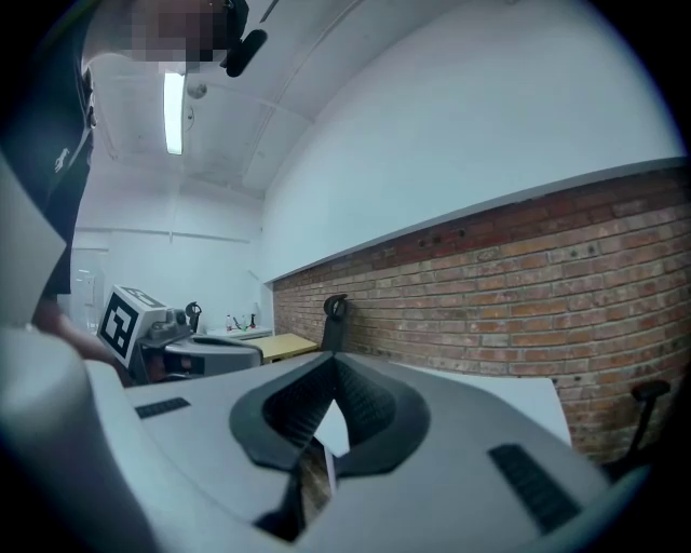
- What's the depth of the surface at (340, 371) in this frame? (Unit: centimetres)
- approx. 9.7 cm
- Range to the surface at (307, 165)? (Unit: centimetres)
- approx. 142.0 cm
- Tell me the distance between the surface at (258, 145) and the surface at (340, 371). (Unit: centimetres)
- approx. 251.2 cm
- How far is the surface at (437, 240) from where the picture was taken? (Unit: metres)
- approx. 0.696 m
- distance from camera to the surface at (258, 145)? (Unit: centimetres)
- approx. 160.7 cm
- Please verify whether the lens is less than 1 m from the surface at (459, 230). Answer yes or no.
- yes
